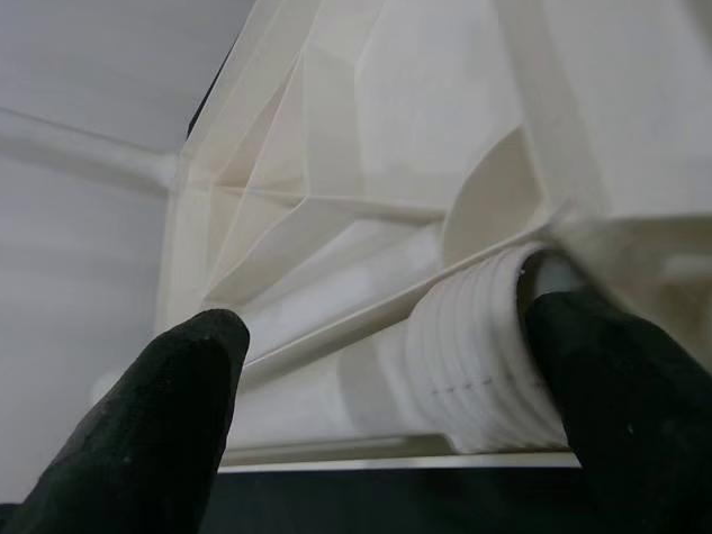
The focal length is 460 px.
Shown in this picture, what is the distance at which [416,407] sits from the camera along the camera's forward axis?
114 millimetres

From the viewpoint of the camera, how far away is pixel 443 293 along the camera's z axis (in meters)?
0.107

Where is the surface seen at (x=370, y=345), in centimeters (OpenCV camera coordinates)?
(0.4, 2.4, 13.8)

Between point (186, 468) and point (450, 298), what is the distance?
6.3 cm

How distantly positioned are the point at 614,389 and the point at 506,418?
30 millimetres

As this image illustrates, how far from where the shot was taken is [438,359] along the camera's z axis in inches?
4.01

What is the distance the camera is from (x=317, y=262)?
0.228 metres

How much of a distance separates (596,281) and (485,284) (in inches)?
1.06

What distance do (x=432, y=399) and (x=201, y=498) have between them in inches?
2.12

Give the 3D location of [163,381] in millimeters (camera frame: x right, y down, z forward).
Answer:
(-28, 17, 67)

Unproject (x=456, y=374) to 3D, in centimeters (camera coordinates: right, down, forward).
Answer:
(2.1, 2.3, 9.8)

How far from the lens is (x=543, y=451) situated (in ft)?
0.314

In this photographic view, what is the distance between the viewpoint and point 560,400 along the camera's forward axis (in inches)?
3.24

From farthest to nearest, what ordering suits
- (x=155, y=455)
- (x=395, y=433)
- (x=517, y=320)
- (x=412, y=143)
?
(x=412, y=143), (x=395, y=433), (x=517, y=320), (x=155, y=455)

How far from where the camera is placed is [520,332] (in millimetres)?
88

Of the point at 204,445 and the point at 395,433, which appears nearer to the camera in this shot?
the point at 204,445

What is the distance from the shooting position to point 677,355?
2.64 inches

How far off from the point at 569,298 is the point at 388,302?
62 millimetres

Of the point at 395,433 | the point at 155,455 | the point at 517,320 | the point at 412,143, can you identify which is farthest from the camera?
the point at 412,143

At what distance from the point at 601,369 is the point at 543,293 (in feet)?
0.079

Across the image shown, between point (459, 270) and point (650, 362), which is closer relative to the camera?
point (650, 362)

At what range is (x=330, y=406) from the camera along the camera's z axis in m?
0.151

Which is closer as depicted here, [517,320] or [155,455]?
[155,455]
